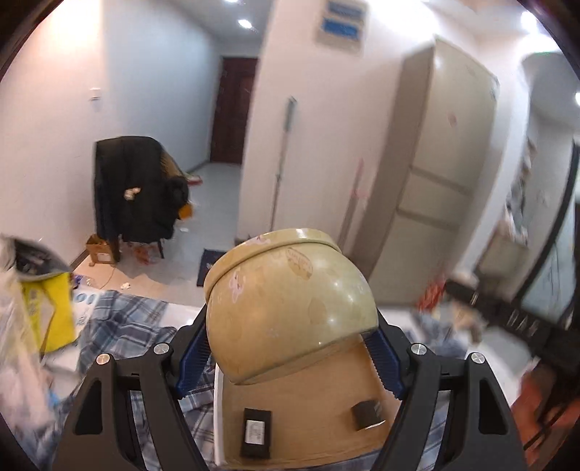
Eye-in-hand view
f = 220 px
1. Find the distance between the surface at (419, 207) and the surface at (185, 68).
10 ft
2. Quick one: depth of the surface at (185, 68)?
6 ft
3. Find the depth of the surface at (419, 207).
4 ft
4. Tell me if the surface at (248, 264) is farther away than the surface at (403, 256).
no
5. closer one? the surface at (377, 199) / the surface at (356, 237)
the surface at (377, 199)
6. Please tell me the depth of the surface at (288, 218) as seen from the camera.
5 ft
